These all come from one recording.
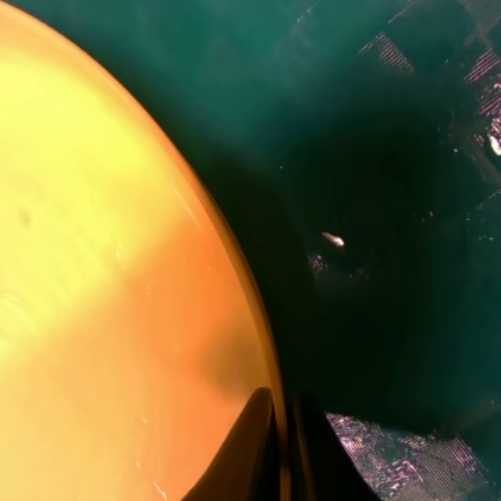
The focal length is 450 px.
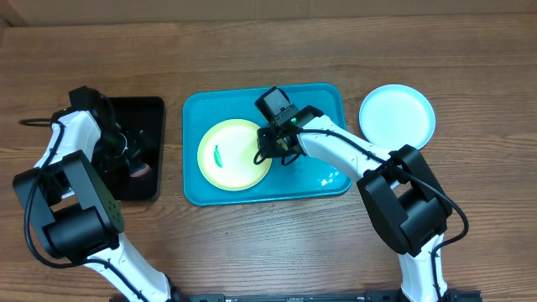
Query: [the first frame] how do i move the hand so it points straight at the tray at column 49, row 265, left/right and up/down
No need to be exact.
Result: 0.06 meters to the left and 0.02 meters up should do it.
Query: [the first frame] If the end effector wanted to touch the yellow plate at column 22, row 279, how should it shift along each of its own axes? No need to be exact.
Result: Should be 0.07 meters to the left, 0.02 meters up and 0.03 meters forward.
